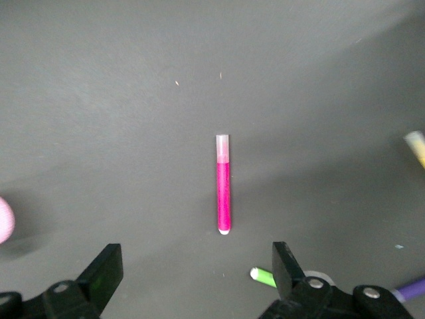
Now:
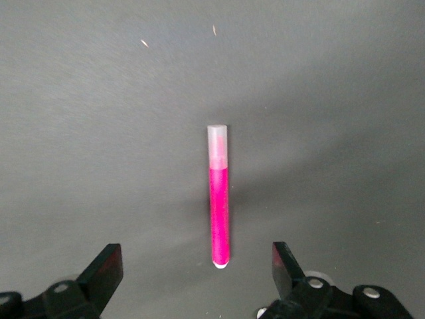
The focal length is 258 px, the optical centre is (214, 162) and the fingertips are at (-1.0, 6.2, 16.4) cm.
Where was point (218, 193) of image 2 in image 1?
[222, 179]
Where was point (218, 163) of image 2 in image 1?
[222, 159]
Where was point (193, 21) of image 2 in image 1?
[208, 70]
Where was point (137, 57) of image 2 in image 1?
[172, 91]
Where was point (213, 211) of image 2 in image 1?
[219, 192]
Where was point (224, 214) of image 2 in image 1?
[226, 194]
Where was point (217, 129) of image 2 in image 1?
[222, 137]
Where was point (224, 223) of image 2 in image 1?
[227, 201]
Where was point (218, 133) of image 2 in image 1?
[223, 140]
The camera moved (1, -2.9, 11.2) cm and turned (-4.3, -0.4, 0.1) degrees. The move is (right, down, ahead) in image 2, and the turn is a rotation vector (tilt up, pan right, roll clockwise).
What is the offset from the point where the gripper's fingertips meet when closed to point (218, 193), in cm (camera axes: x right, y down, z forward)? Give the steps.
Match in image 1: (222, 179)
Lens distortion: small
With the camera's turn undone = (222, 179) rotated by (4.3, 0.4, -0.1) degrees = (224, 160)
Parallax in y = 160 - 193 = -33 px
Pixels from centre = 160 - 162 = -2 px
Depth = (focal length · move down - pixels from centre · move ahead) / parallax = (258 · (-2.9) - (-2) · 11.2) / (-33) = (-748.2 - (-22.4)) / (-33) = -725.8 / (-33) = 22.0 cm
Right of the camera = (x - centre x) · depth / focal length = (218 - 214) · 22.0 / 258 = 0.3 cm
Down from the camera = (y - centre y) · depth / focal length = (193 - 162) · 22.0 / 258 = 2.6 cm
Offset = (right, down, depth) - fingertips = (0.3, 2.6, 22.0) - (-1.0, 6.2, 16.4) = (1.3, -3.6, 5.6) cm
Between the fingers? no
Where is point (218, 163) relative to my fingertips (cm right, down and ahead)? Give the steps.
Match in image 1: (222, 159)
Lens distortion: small
With the camera's turn undone = (222, 159) rotated by (4.3, 0.4, -0.1) degrees = (224, 140)
Parallax in y = 140 - 163 = -23 px
Pixels from centre = 140 - 162 = -22 px
Depth = (focal length · move down - pixels from centre · move ahead) / parallax = (258 · (-2.9) - (-22) · 11.2) / (-23) = (-748.2 - (-246.4)) / (-23) = -501.8 / (-23) = 21.8 cm
Right of the camera = (x - centre x) · depth / focal length = (218 - 214) · 21.8 / 258 = 0.3 cm
Down from the camera = (y - centre y) · depth / focal length = (163 - 162) · 21.8 / 258 = 0.1 cm
Offset = (right, down, depth) - fingertips = (0.3, 0.1, 21.8) - (-1.0, 6.2, 16.4) = (1.3, -6.1, 5.4) cm
Between the fingers? no
